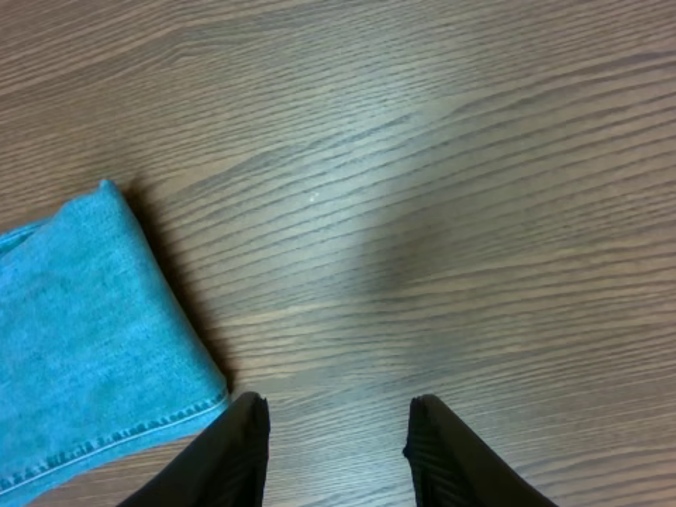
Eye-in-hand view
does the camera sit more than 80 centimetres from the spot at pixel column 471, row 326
no
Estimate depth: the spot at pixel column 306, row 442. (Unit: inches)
Estimated at 14.7 inches.
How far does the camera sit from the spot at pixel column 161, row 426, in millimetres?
I'd say 346 millimetres.
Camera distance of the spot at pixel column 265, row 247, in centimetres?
35.1 centimetres from the camera.
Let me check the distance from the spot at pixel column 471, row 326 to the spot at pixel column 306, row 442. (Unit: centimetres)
They're about 16.3 centimetres apart.
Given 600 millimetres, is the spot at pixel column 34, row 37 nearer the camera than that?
yes
